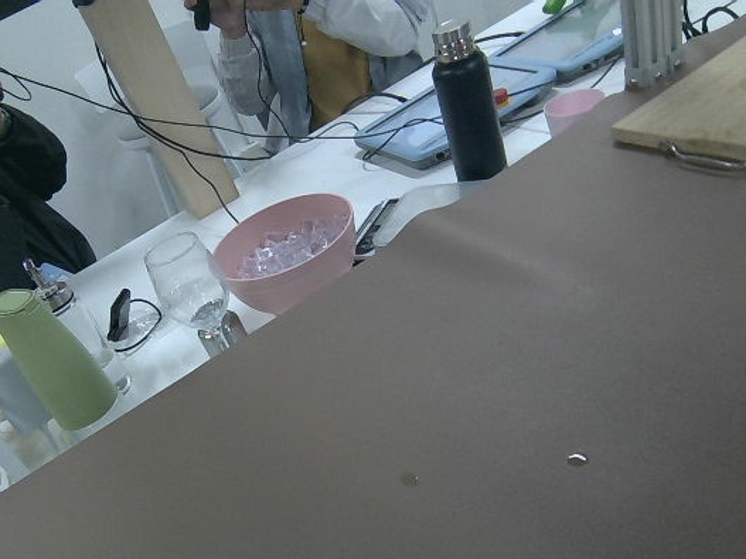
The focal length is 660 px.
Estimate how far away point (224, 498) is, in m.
0.516
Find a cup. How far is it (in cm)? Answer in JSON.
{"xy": [568, 106], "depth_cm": 86.6}
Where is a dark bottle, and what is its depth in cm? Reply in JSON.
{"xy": [460, 77], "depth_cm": 82.9}
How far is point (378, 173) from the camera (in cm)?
110.5
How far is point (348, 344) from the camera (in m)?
0.608
